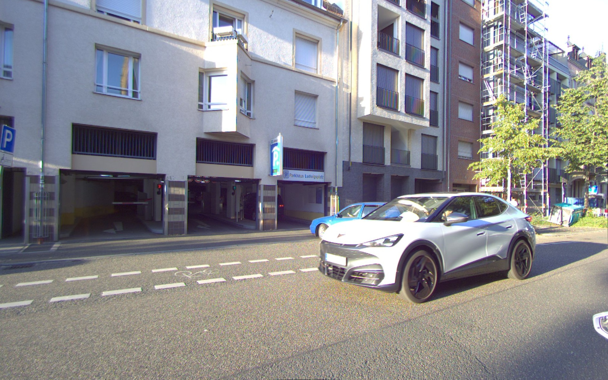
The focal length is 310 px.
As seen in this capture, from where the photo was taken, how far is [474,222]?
5211 millimetres

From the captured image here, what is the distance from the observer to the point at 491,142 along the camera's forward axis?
50.6 ft

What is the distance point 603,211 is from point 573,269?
73.5 ft

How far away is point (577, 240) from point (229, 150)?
16.4m

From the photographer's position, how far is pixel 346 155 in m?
16.9

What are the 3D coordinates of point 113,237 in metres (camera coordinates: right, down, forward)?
(-6.47, 1.47, 10.45)

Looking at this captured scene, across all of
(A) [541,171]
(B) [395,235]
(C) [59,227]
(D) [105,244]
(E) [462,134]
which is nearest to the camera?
(B) [395,235]

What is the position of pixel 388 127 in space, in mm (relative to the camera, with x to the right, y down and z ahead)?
(4911, -3748, 18681)

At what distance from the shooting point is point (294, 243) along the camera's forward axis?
10.4 meters

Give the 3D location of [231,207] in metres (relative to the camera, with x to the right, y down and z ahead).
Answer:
(-4.36, 0.88, 18.25)

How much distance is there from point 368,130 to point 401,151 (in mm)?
3440

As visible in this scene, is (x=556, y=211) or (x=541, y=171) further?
(x=541, y=171)

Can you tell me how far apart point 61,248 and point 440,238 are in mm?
9772

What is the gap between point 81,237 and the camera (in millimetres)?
10487

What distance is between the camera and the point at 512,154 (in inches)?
574

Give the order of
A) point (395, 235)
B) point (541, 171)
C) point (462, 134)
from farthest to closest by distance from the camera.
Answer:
point (541, 171), point (462, 134), point (395, 235)

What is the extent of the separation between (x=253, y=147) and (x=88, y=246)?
718 centimetres

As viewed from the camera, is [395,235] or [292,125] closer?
[395,235]

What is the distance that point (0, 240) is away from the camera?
9.58 m

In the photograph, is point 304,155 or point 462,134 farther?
point 462,134

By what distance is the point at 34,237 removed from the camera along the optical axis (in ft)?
32.2

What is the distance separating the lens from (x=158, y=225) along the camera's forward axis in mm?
13471

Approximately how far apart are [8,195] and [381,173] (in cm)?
1687
